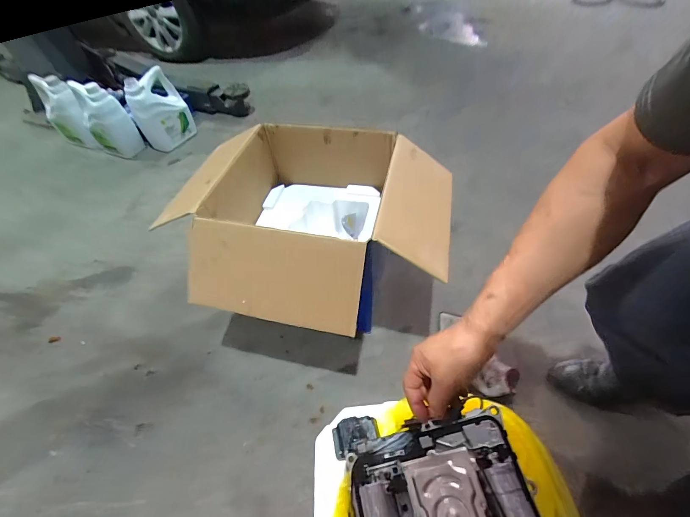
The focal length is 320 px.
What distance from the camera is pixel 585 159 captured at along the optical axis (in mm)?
337

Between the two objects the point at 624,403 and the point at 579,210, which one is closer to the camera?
the point at 579,210

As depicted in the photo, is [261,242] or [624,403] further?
[624,403]

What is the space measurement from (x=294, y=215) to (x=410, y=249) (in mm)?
485

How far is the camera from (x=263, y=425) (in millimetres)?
715

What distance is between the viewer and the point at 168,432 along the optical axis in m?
0.721

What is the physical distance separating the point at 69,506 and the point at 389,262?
839mm

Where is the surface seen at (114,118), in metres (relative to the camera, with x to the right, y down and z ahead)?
(-0.941, -0.571, 1.325)

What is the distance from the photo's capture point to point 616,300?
1.214ft

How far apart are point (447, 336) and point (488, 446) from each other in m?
0.185

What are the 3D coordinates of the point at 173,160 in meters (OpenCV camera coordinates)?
(-0.746, -0.426, 1.412)

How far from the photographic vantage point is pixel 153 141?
140.9 centimetres

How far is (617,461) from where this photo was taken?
26.47 inches

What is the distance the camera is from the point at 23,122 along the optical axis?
67.74 inches

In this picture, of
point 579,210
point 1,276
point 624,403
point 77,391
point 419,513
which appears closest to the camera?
point 579,210

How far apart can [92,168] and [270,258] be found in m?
1.403

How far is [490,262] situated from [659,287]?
66.9 centimetres

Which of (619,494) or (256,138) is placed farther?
(256,138)

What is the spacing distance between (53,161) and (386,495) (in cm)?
192.8

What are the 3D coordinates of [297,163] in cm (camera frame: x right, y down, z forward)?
(-14.3, -28.6, 97.7)

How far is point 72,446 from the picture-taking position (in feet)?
2.341

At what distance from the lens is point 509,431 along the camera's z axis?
0.490m

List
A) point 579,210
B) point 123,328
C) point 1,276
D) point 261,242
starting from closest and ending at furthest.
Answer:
1. point 579,210
2. point 261,242
3. point 123,328
4. point 1,276
